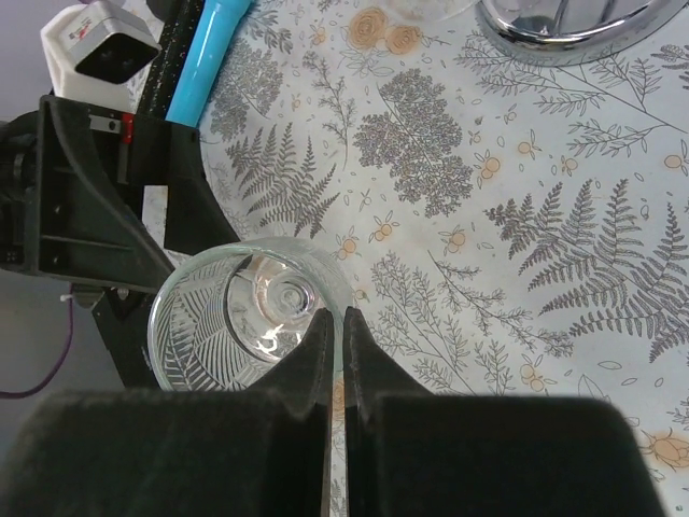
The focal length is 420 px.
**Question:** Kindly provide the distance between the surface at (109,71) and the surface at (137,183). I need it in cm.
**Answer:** About 7.4 centimetres apart.

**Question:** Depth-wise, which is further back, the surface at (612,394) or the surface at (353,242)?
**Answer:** The surface at (353,242).

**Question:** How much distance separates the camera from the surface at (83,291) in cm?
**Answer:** I'd say 57.2 centimetres.

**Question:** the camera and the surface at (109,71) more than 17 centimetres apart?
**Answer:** Yes

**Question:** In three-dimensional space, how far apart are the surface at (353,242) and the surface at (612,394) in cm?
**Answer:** roughly 21.5 centimetres

